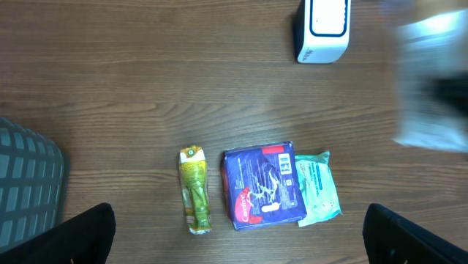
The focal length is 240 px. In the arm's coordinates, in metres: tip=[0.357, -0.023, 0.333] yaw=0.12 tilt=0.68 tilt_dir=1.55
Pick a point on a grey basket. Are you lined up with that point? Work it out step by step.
Grey basket: at (34, 164)
Where the gripper would land, going straight down: (212, 192)
Gap right in the image ≈ -0.238 m
Gap up in the image ≈ 0.036 m
Image right, in the arm's axes = (cos(yaw), sin(yaw)) = (cos(0.12), sin(0.12)) = (0.993, 0.120)
Image up, in the arm's axes = (-sin(yaw), cos(yaw)) = (-0.120, 0.993)
Move = gap right × image right + gap up × image up = -0.238 × (0.993, 0.120) + 0.036 × (-0.120, 0.993) = (-0.241, 0.007) m
Target = tip + move = (0.357, -0.023) + (-0.241, 0.007) = (0.116, -0.016) m
Length of the move = √((-0.241)² + 0.007²) = 0.241 m
Lined up (within 0.02 m)? 0.241 ≥ 0.02, so no
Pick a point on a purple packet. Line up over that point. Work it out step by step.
Purple packet: at (264, 196)
Where the gripper would land, going straight down: (212, 192)
Gap right in the image ≈ 0.081 m
Gap up in the image ≈ -0.005 m
Image right, in the arm's axes = (cos(yaw), sin(yaw)) = (cos(0.12), sin(0.12)) = (0.993, 0.120)
Image up, in the arm's axes = (-sin(yaw), cos(yaw)) = (-0.120, 0.993)
Move = gap right × image right + gap up × image up = 0.081 × (0.993, 0.120) + (-0.005) × (-0.120, 0.993) = (0.081, 0.005) m
Target = tip + move = (0.357, -0.023) + (0.081, 0.005) = (0.438, -0.018) m
Length of the move = √(0.081² + 0.005²) = 0.081 m
Already lined up (within 0.02 m)? 0.081 ≥ 0.02, so no
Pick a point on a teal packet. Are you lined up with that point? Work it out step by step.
Teal packet: at (317, 187)
Where the gripper would land, going straight down: (212, 192)
Gap right in the image ≈ 0.184 m
Gap up in the image ≈ 0.010 m
Image right, in the arm's axes = (cos(yaw), sin(yaw)) = (cos(0.12), sin(0.12)) = (0.993, 0.120)
Image up, in the arm's axes = (-sin(yaw), cos(yaw)) = (-0.120, 0.993)
Move = gap right × image right + gap up × image up = 0.184 × (0.993, 0.120) + 0.010 × (-0.120, 0.993) = (0.182, 0.032) m
Target = tip + move = (0.357, -0.023) + (0.182, 0.032) = (0.539, 0.009) m
Length of the move = √(0.182² + 0.032²) = 0.185 m
Lined up (within 0.02 m)? 0.185 ≥ 0.02, so no
